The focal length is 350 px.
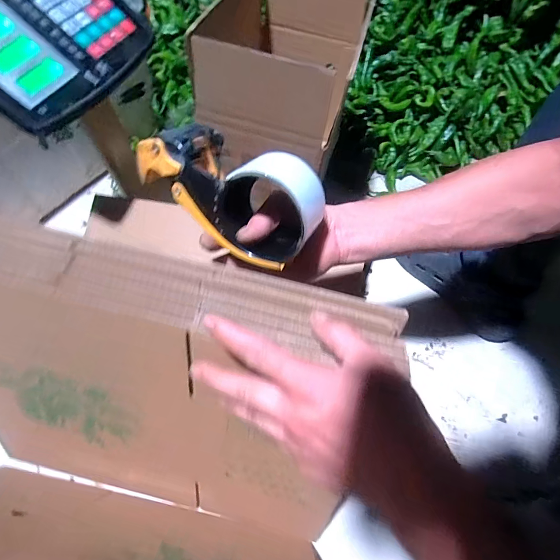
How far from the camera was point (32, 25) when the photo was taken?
0.416 metres

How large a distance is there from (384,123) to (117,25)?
539 mm

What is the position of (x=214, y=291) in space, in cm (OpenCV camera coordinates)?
(-5.5, 0.9, 28.9)

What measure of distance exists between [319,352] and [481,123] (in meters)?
0.778

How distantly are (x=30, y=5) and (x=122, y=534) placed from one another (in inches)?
24.44

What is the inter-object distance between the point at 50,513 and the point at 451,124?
94.5cm

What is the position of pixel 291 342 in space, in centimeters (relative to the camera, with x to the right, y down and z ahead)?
(0.9, 4.7, 26.5)

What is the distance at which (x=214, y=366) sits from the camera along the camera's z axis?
0.261m

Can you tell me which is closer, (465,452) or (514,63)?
(465,452)

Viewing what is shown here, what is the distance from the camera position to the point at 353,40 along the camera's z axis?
57.1cm

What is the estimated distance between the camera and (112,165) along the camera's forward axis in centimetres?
59.1

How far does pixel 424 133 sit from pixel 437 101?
0.211ft

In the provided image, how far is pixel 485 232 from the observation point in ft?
1.099

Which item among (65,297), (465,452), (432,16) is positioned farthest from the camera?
(432,16)

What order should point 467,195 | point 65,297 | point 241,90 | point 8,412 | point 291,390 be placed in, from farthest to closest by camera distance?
point 8,412, point 241,90, point 467,195, point 65,297, point 291,390

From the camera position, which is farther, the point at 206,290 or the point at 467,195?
the point at 467,195

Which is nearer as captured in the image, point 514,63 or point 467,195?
point 467,195

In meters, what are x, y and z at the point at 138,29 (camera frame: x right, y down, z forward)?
(-0.200, -0.356, 0.491)

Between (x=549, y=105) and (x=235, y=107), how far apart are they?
385mm

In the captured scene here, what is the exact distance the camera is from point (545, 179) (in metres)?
0.314

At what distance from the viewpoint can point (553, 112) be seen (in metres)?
0.430

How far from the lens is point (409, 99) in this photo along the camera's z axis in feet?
2.471

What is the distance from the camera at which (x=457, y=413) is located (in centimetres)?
55.6
